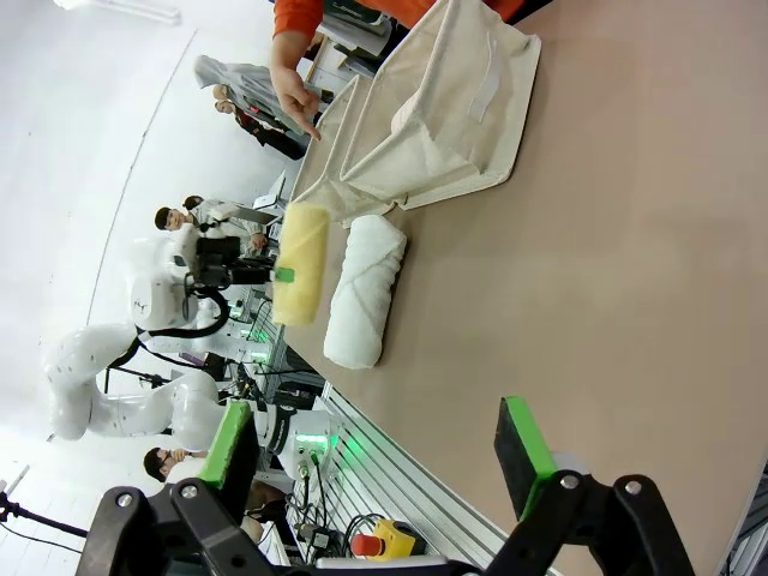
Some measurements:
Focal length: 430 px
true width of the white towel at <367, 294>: 8 cm.
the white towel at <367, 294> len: 22 cm.
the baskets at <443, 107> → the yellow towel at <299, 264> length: 40 cm.
